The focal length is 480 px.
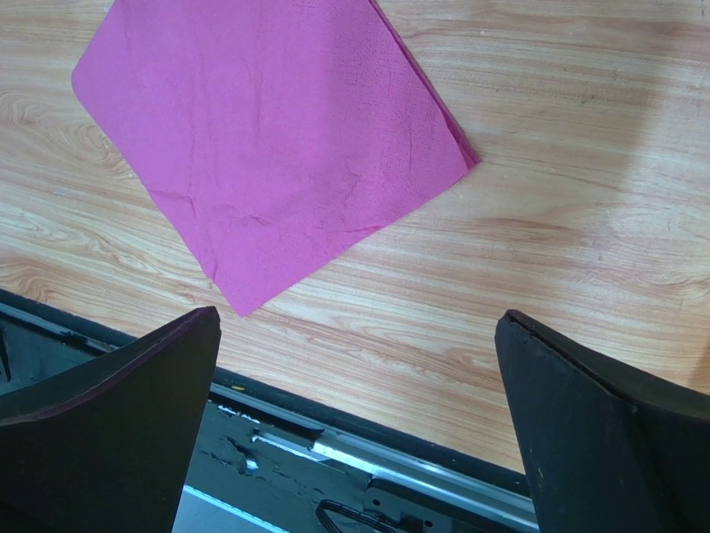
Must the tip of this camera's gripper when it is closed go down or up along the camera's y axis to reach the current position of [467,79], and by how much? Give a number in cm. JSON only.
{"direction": "up", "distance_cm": 10.6}

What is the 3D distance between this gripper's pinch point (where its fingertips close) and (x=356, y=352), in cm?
17.5

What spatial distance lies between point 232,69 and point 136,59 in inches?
2.78

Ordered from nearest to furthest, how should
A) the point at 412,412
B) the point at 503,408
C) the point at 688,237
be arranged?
the point at 688,237 → the point at 503,408 → the point at 412,412

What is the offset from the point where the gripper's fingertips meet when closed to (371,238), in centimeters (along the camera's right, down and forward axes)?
(1.0, -3.3, 13.2)

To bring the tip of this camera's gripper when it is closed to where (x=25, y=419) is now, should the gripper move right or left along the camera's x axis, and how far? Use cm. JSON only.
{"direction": "left", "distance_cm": 4.7}

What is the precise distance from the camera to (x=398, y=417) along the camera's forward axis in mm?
328

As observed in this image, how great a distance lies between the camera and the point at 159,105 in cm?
30.0

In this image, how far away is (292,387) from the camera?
358 mm

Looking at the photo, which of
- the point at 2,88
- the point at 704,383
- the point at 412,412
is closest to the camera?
the point at 704,383

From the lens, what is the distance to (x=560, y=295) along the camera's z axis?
0.818ft

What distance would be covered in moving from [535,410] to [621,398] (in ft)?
0.13

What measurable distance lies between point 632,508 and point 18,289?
0.53m

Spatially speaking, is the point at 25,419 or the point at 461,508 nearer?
the point at 25,419

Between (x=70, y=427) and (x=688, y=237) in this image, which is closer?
(x=70, y=427)

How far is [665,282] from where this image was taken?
227 mm

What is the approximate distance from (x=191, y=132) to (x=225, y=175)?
3.4 cm

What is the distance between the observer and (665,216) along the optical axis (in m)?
0.22

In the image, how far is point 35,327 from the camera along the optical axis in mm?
472

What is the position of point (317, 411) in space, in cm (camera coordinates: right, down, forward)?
(-2.9, 11.4, 37.7)

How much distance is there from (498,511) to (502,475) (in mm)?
26

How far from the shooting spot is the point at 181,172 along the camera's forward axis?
31.5 centimetres

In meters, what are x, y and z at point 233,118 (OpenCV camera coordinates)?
(-0.072, -0.088, 0.283)

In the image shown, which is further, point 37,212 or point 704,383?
point 37,212

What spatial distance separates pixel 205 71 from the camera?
10.95 inches

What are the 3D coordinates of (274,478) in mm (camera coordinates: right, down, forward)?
(-68, 179, 403)

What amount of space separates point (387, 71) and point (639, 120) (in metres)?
0.12
